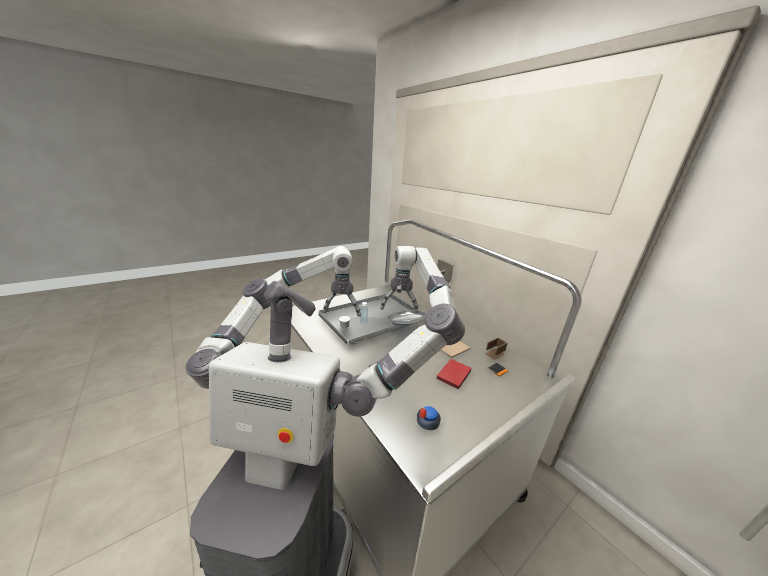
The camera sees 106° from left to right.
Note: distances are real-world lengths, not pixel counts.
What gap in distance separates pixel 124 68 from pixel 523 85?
4965 millimetres

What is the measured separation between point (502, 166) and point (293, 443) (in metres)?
1.80

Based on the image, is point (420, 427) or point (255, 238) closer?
point (420, 427)

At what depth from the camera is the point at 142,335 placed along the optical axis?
2.96 m

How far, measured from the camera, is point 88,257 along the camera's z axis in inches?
164.12

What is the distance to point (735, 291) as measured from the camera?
1149 mm

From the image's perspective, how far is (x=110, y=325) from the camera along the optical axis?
3086mm

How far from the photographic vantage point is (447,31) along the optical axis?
77.57 inches

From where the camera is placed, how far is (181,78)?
406.2 centimetres

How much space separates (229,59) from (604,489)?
526.7 centimetres

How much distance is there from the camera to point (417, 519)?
0.92 metres

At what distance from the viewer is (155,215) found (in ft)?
14.56

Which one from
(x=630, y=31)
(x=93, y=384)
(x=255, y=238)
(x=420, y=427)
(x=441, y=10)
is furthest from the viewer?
(x=255, y=238)

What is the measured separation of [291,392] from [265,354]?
175mm

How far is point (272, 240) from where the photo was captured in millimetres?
5610

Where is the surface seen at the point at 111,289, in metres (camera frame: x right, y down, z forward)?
(-3.652, 0.020, 3.849)

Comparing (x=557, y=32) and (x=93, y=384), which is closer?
(x=557, y=32)

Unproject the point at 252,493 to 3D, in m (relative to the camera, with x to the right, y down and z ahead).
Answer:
(-0.396, 0.618, 0.864)

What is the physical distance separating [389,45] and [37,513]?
12.614 feet

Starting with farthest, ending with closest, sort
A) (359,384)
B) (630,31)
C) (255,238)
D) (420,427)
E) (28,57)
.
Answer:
(255,238)
(28,57)
(630,31)
(420,427)
(359,384)

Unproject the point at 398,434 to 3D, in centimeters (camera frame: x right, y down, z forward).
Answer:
(5.2, 53.0, 104.0)

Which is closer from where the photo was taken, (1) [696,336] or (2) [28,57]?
(1) [696,336]

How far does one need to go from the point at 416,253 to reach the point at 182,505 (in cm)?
186.2
